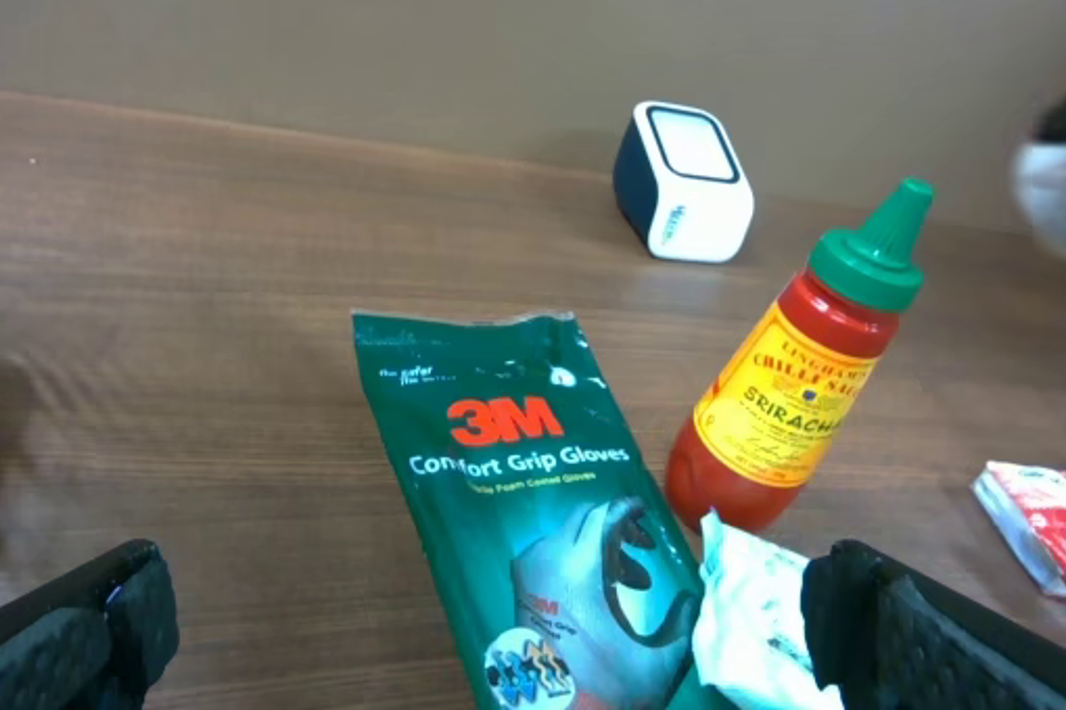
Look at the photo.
Figure out the length of the bottle at pixel (770,414). [centimeters]
Answer: 18.3cm
Can you tell whether the bottle at pixel (770,414) is broader than 3cm? Write 1 for yes and 0 for no.
Answer: 1
Range to the bottle at pixel (770,414) in centimeters?
Answer: 29.1cm
